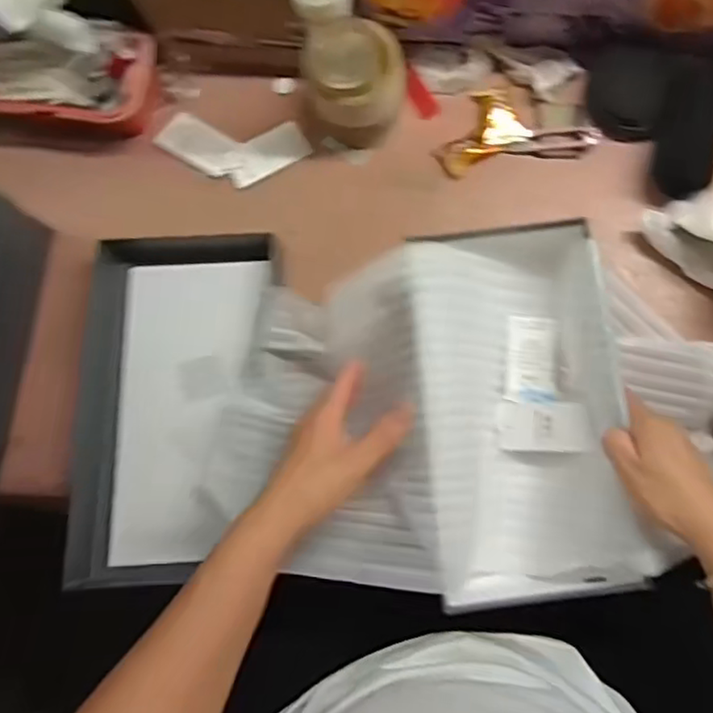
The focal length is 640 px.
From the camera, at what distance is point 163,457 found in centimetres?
63.6

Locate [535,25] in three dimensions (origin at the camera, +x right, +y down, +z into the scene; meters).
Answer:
(0.178, -0.327, 0.597)

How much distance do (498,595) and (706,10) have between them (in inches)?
21.61

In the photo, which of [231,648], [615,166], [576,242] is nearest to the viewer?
[231,648]

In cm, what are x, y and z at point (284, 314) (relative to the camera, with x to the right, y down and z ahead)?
(-5.6, -3.7, 57.9)

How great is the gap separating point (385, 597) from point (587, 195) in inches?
16.34

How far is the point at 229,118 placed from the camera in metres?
0.69

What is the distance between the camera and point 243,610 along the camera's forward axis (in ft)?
1.41

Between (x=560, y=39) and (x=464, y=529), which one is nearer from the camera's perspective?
(x=464, y=529)

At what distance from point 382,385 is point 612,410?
0.19m

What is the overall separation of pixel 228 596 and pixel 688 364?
16.08 inches

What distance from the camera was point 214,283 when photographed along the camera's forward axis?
65.0 centimetres

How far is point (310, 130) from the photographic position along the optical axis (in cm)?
65.1

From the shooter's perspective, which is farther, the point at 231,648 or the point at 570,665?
the point at 570,665

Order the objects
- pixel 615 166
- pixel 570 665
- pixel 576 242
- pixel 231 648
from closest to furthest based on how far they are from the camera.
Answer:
pixel 231 648 → pixel 570 665 → pixel 576 242 → pixel 615 166

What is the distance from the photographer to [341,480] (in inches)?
18.01

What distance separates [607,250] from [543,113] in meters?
0.16

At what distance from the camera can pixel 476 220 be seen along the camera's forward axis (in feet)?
2.08

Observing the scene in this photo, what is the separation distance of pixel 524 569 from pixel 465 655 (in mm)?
86

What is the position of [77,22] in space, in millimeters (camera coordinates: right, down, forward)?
(-237, -297, 607)

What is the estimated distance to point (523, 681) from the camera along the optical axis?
1.378 ft

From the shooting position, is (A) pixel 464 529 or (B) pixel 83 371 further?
(B) pixel 83 371

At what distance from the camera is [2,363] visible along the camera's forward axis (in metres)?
0.64
